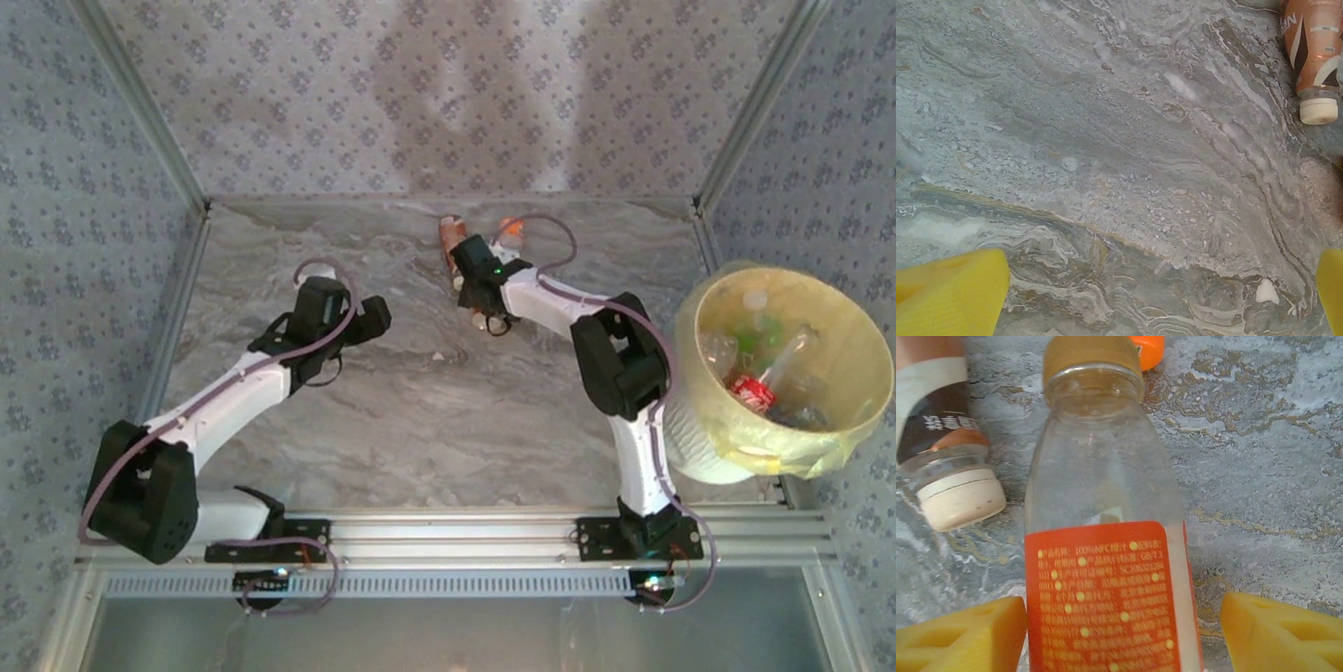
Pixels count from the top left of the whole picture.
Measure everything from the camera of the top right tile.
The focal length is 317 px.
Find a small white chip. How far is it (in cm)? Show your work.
Location: (1268, 291)
Edge pixels: (1267, 300), (1268, 278)
Span in pixels = √((1268 - 1267)² + (300 - 278)²) = 22 px
Real span ≈ 1.6 cm
Depth = focal length × real span / span in pixels = 317 × 1.6 / 22 = 23.1 cm
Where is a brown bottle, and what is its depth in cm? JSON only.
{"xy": [1311, 27], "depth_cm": 28.8}
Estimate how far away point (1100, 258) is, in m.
0.207
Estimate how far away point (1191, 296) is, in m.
0.221
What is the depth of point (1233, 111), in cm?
28.2
